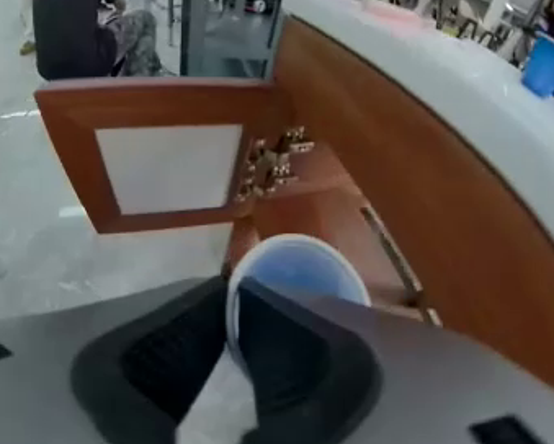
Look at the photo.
distance from the cup at pixel (301,273) to the spot at pixel (72,62) is roughly 42.9in
distance from the spot at pixel (223,190) to the spot at pixel (234,111) is roughly 5.7in
distance from the spot at pixel (438,230) to the spot at pixel (394,147) is roughly 2.0in
distance from the spot at pixel (357,268) to the spot at pixel (38,213) is roughly 41.8in
